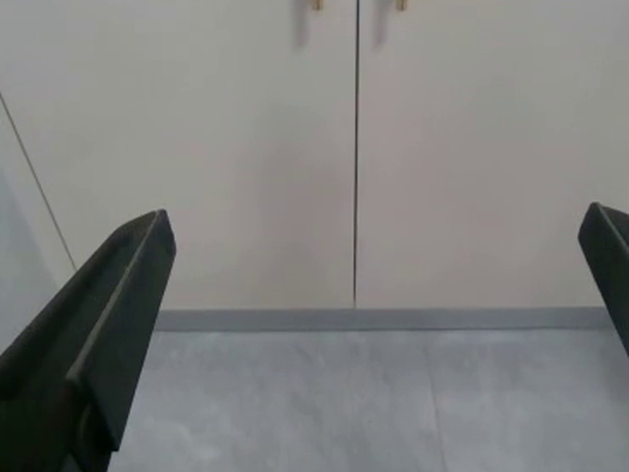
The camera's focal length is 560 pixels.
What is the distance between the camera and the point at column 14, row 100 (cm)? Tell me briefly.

Somewhere near 62.9 cm.

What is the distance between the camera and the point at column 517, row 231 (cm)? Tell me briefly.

Somewhere near 75.2 cm.

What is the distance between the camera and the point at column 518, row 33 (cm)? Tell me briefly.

Somewhere near 57.3 cm.

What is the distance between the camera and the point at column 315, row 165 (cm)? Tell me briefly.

Somewhere near 68.5 cm.

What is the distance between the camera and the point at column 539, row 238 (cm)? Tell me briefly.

Somewhere near 75.8 cm.

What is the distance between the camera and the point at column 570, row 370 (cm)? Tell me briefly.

Somewhere near 89.0 cm.

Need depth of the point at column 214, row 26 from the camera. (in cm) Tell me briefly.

Somewhere near 57.5 cm.

